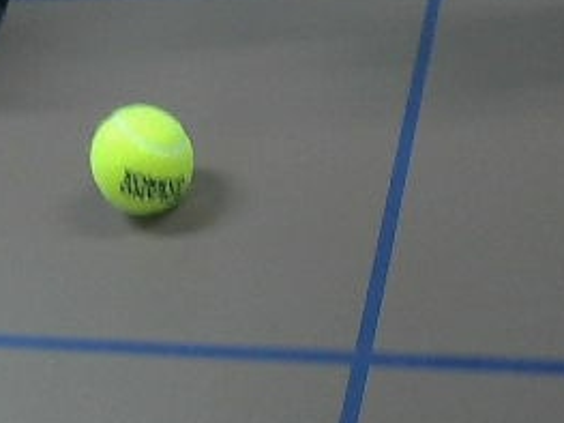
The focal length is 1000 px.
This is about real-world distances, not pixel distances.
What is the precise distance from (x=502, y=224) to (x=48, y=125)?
324 millimetres

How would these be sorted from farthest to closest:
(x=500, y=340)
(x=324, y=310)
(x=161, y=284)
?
(x=161, y=284) → (x=324, y=310) → (x=500, y=340)

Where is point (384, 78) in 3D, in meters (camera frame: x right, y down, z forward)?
(0.065, -0.083, 0.639)

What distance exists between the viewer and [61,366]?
53.8 cm

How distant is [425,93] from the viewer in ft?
2.037

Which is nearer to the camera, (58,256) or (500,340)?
(500,340)

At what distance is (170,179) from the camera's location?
586 millimetres

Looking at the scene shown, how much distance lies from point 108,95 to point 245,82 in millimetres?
99

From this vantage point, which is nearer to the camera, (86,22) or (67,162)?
(67,162)

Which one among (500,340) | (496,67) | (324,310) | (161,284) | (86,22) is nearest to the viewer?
(500,340)

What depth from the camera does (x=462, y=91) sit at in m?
0.615

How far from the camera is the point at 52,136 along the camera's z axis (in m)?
0.677

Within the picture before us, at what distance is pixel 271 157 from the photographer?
61.4 cm

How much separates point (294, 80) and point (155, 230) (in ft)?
0.469

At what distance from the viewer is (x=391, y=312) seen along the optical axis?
51.2 cm

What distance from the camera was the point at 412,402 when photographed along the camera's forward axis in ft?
1.550

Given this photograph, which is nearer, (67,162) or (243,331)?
(243,331)

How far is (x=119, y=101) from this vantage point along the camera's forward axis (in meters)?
0.686

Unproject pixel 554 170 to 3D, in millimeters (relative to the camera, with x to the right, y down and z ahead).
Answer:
(148, -22, 552)

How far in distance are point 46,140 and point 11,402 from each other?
21.3 cm

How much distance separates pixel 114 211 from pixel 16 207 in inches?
2.83

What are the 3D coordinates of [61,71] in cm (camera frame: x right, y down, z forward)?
(-16.0, -10.0, 72.7)

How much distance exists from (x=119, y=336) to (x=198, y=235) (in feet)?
0.259
